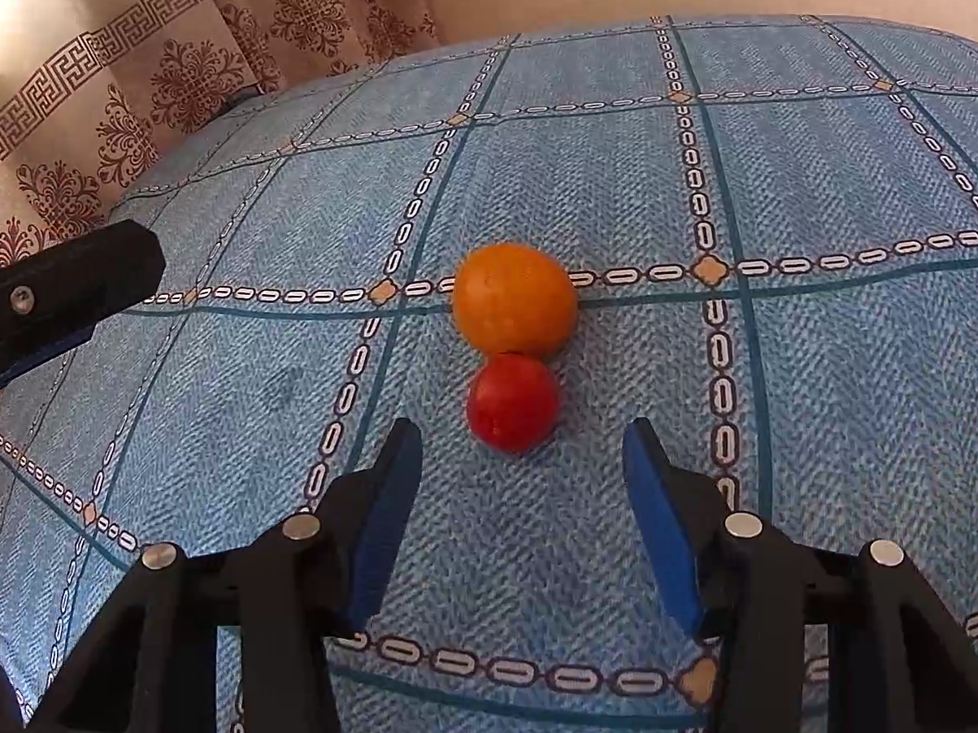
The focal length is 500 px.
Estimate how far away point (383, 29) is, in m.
0.885
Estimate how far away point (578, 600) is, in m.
0.111
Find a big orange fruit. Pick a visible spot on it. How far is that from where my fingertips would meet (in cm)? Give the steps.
Where the fingertips would meet: at (522, 444), depth ~ 12.9 cm
Big orange fruit: at (512, 296), depth ~ 14.7 cm
Ahead = object depth - fingertip depth = 14.7 - 12.9 = 1.8 cm
Right of the fingertips ~ -0.3 cm
Down from the fingertips ~ -4.0 cm
Straight-line distance = sqrt(ahead**2 + right**2 + down**2) = sqrt(1.8**2 + (-0.3)**2 + (-4.0)**2) = 4.4 cm
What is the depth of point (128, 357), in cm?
21.5
